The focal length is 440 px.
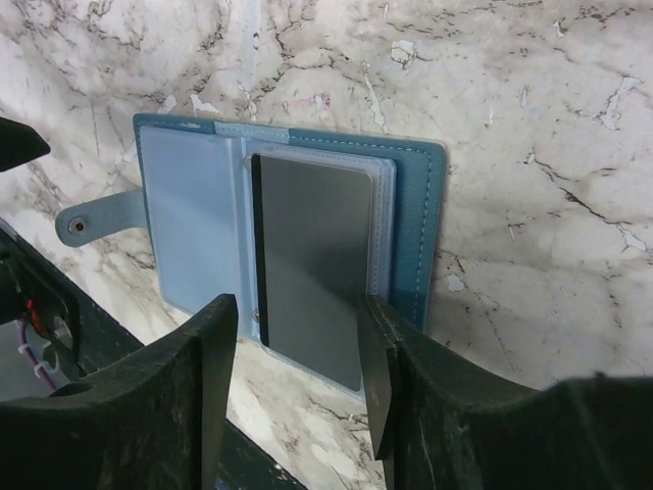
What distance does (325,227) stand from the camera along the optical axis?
15.6cm

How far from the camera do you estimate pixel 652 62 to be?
99 mm

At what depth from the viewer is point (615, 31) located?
10.2 cm

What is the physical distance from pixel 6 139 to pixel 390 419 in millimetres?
174

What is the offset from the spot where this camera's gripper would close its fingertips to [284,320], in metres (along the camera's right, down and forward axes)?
(-0.008, 0.012, 0.035)

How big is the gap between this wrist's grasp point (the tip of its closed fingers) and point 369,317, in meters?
0.034

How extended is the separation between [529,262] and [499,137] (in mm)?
37

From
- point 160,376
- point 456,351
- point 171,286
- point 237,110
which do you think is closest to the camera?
point 160,376

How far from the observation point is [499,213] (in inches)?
5.11

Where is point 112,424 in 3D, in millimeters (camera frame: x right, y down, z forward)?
(-28, 23, 56)

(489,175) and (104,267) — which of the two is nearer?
(489,175)

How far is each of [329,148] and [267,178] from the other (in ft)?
0.091

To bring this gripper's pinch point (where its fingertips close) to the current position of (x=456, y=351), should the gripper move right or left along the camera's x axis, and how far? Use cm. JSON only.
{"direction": "right", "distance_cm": 5.4}

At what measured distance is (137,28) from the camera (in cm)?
20.4

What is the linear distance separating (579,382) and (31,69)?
0.345 m

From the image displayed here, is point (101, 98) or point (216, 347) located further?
point (101, 98)

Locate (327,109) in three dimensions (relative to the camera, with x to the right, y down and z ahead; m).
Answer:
(0.000, -0.047, 0.155)

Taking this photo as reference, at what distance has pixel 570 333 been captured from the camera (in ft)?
0.418

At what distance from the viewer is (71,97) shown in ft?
0.850

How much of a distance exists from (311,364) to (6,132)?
150 millimetres

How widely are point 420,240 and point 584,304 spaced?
49 millimetres

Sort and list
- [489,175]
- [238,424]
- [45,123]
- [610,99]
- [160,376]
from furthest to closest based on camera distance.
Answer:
[45,123], [238,424], [489,175], [610,99], [160,376]

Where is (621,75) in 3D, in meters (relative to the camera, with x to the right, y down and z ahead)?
(0.069, -0.040, 0.103)

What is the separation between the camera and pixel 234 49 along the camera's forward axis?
172 millimetres

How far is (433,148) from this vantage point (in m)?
0.134

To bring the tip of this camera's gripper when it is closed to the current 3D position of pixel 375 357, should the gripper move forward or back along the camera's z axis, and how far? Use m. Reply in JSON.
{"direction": "back", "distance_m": 0.039}

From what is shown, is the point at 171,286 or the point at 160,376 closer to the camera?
the point at 160,376
